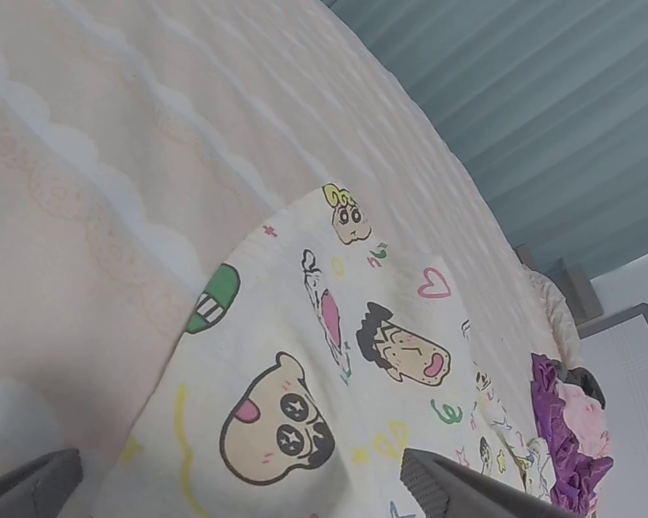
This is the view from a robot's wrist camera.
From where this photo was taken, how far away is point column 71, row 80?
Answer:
11.8 cm
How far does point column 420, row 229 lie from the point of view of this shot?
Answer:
38.4 cm
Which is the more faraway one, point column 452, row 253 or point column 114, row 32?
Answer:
point column 452, row 253
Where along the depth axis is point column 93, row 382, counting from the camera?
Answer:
7.7 cm
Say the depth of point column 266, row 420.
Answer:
11.1 cm
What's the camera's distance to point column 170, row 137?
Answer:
15.0 cm
